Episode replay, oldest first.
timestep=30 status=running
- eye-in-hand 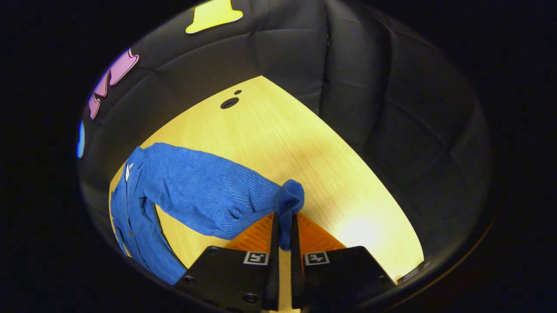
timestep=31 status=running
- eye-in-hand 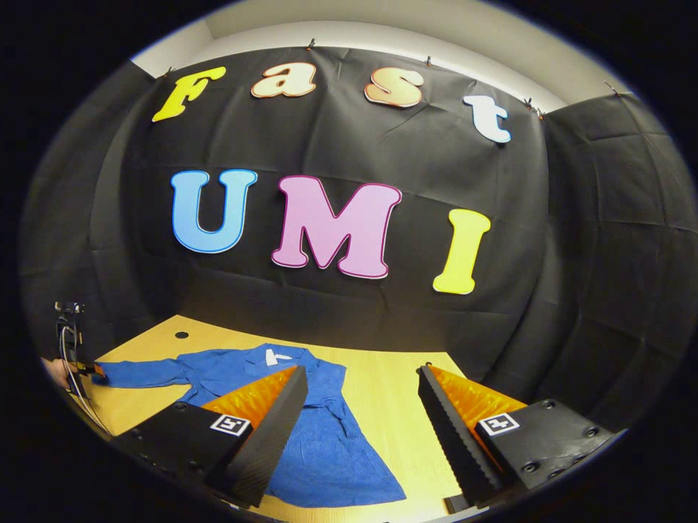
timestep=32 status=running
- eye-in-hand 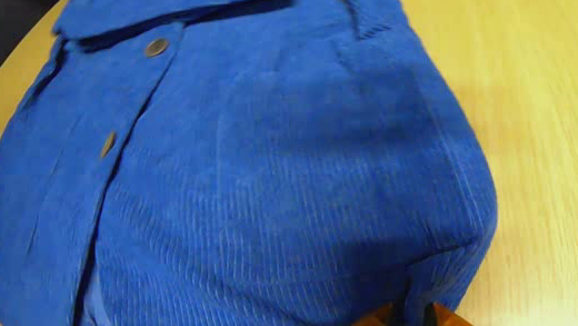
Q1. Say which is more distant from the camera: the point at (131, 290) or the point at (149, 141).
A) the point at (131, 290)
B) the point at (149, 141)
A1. B

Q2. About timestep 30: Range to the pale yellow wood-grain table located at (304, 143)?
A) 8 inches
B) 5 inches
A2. A

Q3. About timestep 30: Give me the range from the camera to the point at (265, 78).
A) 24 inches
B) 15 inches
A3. B

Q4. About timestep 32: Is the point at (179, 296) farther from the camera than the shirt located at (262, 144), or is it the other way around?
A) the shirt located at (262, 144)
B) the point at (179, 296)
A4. A

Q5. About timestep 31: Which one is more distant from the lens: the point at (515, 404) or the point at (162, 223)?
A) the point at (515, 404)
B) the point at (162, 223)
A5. B

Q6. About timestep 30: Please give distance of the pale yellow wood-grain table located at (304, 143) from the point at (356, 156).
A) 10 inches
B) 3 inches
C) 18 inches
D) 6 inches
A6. B

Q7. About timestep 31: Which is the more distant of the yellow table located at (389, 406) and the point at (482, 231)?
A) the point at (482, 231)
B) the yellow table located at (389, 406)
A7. A

